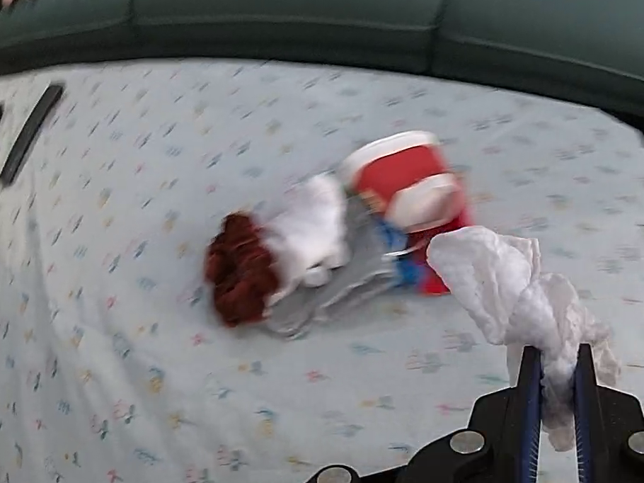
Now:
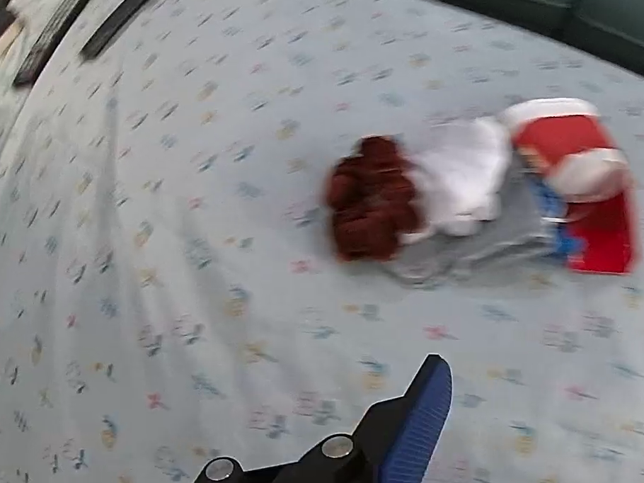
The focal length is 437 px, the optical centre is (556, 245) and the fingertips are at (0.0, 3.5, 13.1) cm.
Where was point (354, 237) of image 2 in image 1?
[230, 306]
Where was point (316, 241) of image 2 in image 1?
[206, 315]
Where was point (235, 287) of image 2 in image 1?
[152, 368]
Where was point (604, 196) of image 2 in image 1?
[445, 220]
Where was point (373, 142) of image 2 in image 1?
[232, 220]
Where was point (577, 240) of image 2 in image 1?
[421, 267]
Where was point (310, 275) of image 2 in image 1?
[206, 346]
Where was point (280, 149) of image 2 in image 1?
[167, 240]
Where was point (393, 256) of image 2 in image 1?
[266, 316]
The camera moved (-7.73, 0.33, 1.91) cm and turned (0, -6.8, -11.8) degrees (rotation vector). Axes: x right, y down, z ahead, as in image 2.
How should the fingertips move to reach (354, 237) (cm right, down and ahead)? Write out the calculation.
In image 1: (230, 306)
Lens distortion: too large to triangulate
Depth by eye ~ 24.3 cm
Right of the camera ~ -12.1 cm
Down from the camera ~ -0.5 cm
From the fingertips = (right, down, depth) - fingertips = (-12.1, -0.5, 24.3) - (0.0, 3.5, 13.1) = (-12.1, -4.0, 11.2) cm
Between the fingers? no
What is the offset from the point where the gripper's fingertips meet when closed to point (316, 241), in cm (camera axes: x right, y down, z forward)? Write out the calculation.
In image 1: (206, 315)
Lens distortion: too large to triangulate
Depth by eye ~ 25.1 cm
Right of the camera ~ -15.4 cm
Down from the camera ~ -0.2 cm
From the fingertips = (right, down, depth) - fingertips = (-15.4, -0.2, 25.1) - (0.0, 3.5, 13.1) = (-15.4, -3.7, 12.0) cm
Between the fingers? no
